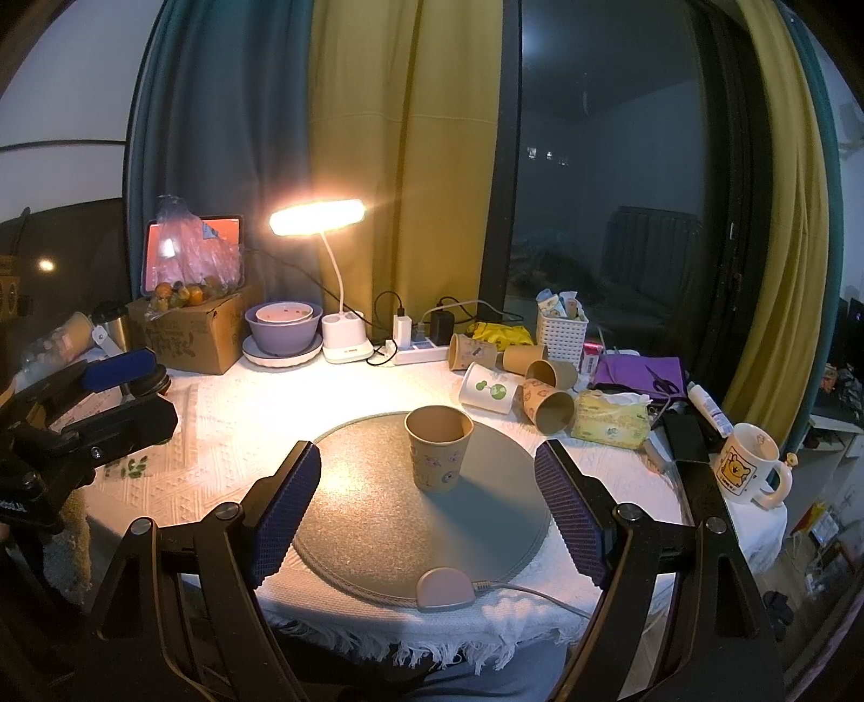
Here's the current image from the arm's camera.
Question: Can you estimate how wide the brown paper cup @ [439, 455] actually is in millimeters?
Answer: Around 60 mm, I'd say.

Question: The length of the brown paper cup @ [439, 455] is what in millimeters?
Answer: 99 mm end to end.

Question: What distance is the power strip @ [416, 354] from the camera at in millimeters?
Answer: That's 665 mm.

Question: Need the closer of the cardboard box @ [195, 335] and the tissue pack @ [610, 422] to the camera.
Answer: I'd say the tissue pack.

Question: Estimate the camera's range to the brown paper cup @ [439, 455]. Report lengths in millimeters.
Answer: That's 324 mm.

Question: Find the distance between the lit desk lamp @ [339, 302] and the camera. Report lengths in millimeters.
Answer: It's 668 mm away.

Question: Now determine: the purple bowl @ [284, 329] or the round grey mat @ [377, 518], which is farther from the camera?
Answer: The more distant is the purple bowl.

